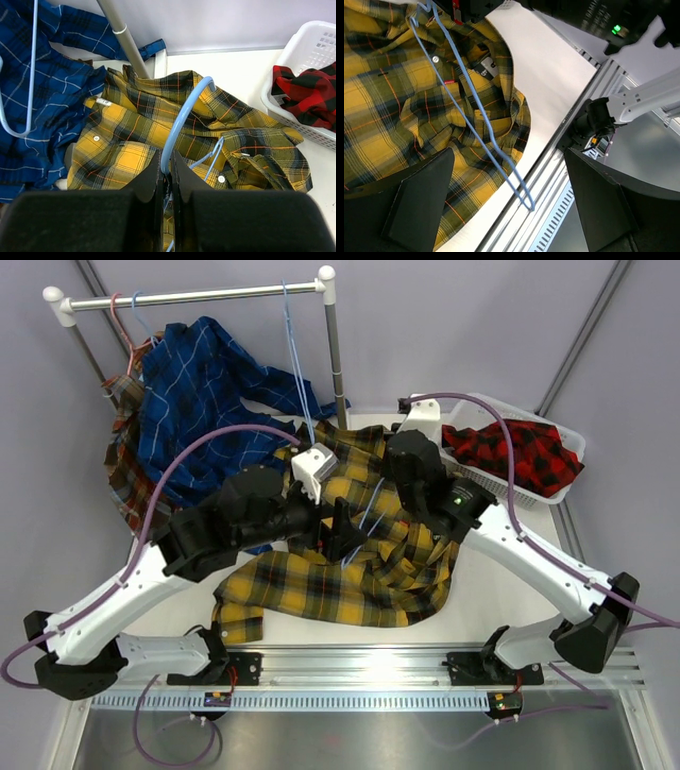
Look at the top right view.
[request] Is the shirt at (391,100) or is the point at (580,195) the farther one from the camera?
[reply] The shirt at (391,100), by depth.
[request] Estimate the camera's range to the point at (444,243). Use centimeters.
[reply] That's 39.7 centimeters.
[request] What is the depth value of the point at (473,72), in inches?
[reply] The camera is 18.6 inches from the point at (473,72).
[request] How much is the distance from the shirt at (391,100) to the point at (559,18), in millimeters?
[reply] Straight line: 366 millimeters.
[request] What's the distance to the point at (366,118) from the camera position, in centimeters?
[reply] 36.2 centimeters, roughly.
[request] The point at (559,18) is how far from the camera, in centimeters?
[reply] It's roughly 13.4 centimeters from the lens.
